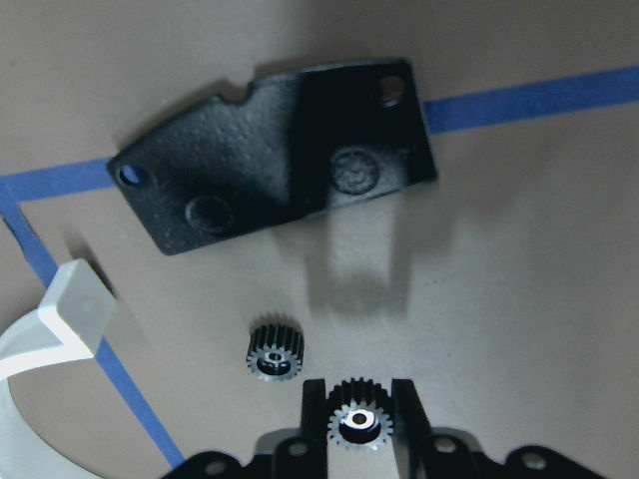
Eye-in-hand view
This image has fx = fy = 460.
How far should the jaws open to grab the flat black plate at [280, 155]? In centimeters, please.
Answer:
about 4.0 centimeters
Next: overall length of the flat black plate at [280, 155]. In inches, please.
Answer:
about 3.4 inches
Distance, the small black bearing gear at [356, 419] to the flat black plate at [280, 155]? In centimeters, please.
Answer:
about 7.6 centimeters
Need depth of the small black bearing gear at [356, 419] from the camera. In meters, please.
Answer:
about 0.129 meters
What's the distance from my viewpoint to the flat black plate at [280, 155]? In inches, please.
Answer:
about 5.0 inches
